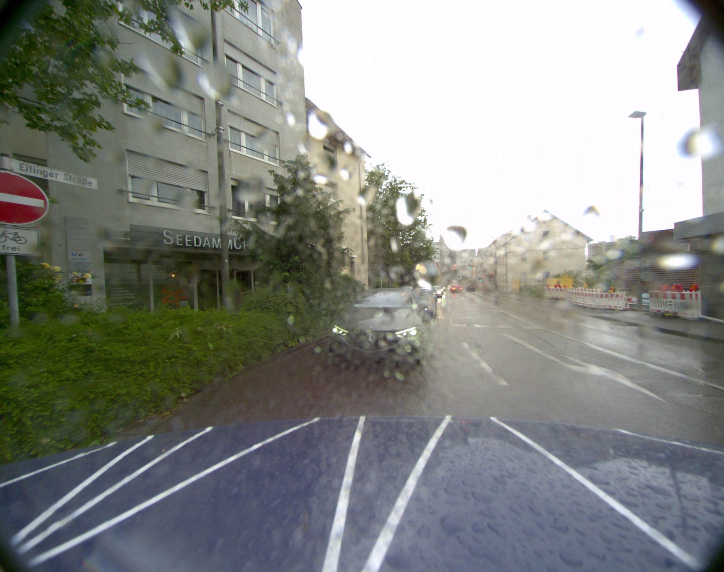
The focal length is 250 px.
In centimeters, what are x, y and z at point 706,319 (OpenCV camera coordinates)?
(1296, 114, 961)

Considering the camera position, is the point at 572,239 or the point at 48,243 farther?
the point at 572,239

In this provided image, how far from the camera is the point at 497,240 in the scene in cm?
4627

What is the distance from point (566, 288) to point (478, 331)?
1832 centimetres

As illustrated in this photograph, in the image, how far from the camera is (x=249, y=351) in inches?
185

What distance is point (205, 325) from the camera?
4581 mm

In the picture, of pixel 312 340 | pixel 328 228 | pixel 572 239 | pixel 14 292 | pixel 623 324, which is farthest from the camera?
pixel 572 239

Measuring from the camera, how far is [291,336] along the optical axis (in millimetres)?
6323

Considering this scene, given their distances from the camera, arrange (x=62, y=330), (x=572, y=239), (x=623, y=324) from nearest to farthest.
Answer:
1. (x=62, y=330)
2. (x=623, y=324)
3. (x=572, y=239)

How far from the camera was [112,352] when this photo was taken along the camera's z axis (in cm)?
329

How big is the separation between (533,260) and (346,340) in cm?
4054

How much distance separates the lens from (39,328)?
11.8 feet

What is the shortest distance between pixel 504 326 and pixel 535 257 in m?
32.8

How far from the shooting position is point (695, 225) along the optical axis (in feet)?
30.5

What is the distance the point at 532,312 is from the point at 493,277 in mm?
13190

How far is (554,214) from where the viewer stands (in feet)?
116

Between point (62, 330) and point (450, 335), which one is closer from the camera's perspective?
point (62, 330)

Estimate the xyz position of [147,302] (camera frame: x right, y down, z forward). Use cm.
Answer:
(-856, 52, 1008)

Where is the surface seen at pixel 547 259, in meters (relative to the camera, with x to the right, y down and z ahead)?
(26.39, -4.25, 36.44)

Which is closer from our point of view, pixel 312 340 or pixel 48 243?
pixel 312 340

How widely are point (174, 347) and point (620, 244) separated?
315 feet

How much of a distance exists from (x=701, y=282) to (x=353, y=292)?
13.6 metres

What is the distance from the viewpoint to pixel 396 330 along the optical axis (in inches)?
190
